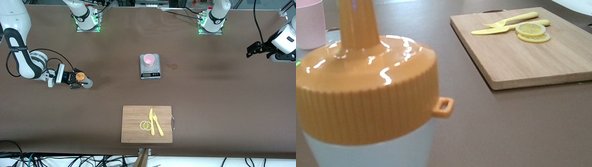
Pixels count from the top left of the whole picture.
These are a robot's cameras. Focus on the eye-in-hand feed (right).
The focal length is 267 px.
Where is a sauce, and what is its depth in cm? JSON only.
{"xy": [365, 127], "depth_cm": 7.9}
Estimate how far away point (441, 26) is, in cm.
66.8
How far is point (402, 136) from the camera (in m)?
0.085
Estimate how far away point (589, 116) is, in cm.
33.9
